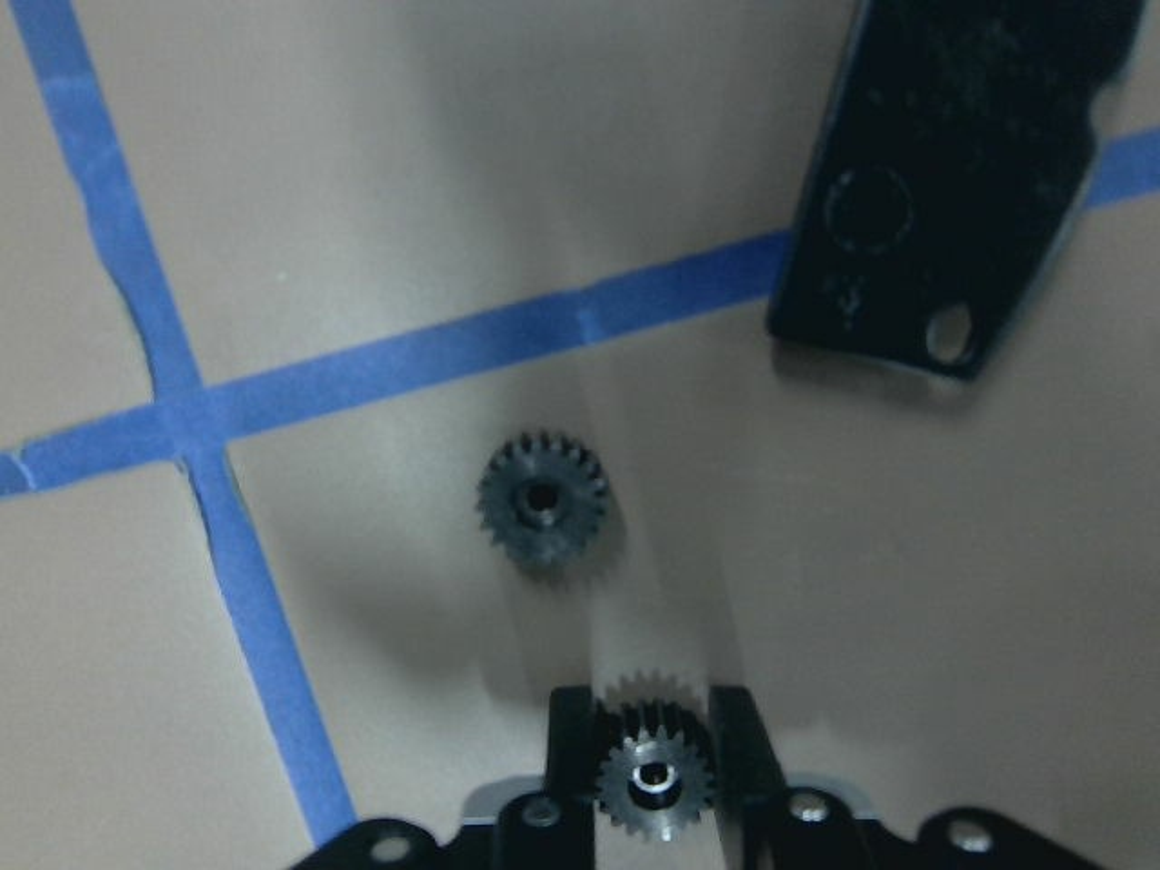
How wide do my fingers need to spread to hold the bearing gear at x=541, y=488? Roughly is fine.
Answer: Best guess: 2 cm.
